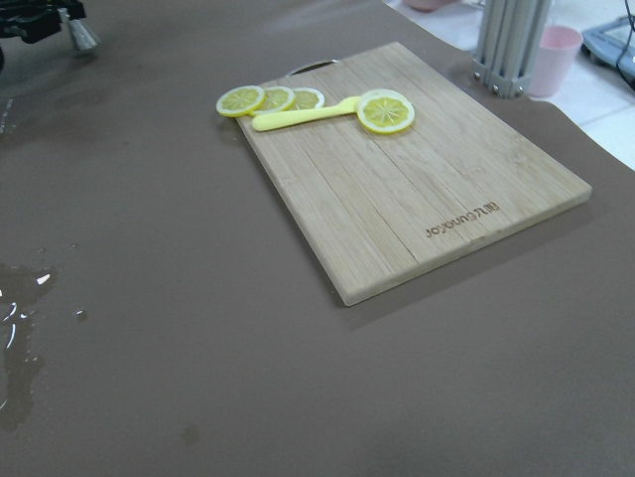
Range to the wooden cutting board at (416, 189)?
roughly 41.2 cm
How far away does the point at (336, 299) sit from the point where this was shot?
roughly 36.4 cm
How much distance lies between the wooden cutting board at (416, 189) and the point at (146, 177), point to point?
roughly 28.2 cm
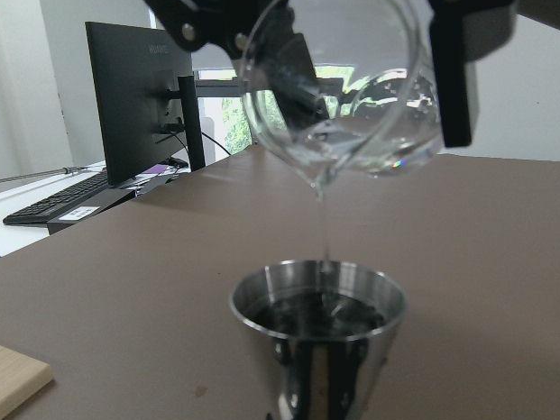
Range to the jigger at (316, 339)?
roughly 9.5 cm
How far away does the point at (77, 351) sit from the point where this was shot?
roughly 42.7 cm
How much distance lies between the jigger at (316, 339) and the point at (362, 374), point to point?
roughly 1.8 cm
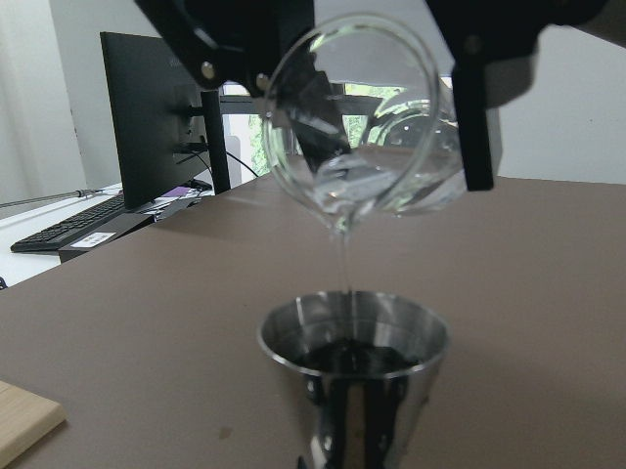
Range to the steel jigger at (352, 342)?
roughly 11.7 cm
How far away does the point at (416, 287) sit from the point where this was shot?
roughly 59.4 cm
How much distance lies between the steel jigger at (352, 342) and the point at (395, 389), point to point?
roughly 2.6 cm
